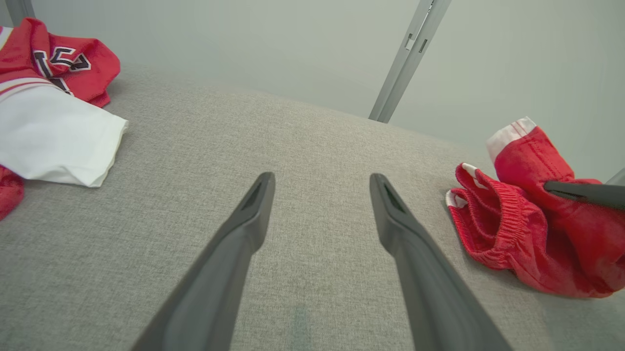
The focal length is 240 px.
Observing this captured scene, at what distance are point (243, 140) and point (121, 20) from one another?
0.641m

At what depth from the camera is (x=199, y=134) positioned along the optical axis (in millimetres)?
261

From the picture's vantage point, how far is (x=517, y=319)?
190mm

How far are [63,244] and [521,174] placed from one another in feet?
1.272

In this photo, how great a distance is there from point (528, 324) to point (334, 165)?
8.96 inches

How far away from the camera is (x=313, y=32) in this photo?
0.613 meters

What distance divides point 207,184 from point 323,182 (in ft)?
0.371

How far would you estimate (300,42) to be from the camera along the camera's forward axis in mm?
628

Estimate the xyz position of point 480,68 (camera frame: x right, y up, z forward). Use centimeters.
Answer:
(48.7, 28.7, 66.7)

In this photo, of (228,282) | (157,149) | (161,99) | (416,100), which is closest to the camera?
(228,282)

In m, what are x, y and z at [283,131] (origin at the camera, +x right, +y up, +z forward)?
(-0.037, 0.048, 0.311)

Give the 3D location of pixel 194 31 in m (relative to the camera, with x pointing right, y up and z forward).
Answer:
(-0.311, 0.360, 0.614)

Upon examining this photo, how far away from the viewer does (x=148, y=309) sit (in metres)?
0.136

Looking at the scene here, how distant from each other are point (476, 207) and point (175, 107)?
1.192ft

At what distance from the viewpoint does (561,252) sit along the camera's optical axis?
0.684 feet

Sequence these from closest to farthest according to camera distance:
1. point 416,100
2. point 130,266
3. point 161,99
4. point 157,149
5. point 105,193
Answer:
point 130,266 < point 105,193 < point 157,149 < point 161,99 < point 416,100

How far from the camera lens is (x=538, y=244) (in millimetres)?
197

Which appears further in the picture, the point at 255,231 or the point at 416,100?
the point at 416,100

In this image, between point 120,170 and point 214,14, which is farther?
point 214,14

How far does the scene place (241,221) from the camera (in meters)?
0.076

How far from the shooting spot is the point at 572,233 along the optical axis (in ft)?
0.673

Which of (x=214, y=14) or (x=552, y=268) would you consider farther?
(x=214, y=14)

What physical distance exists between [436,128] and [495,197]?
24.76 inches
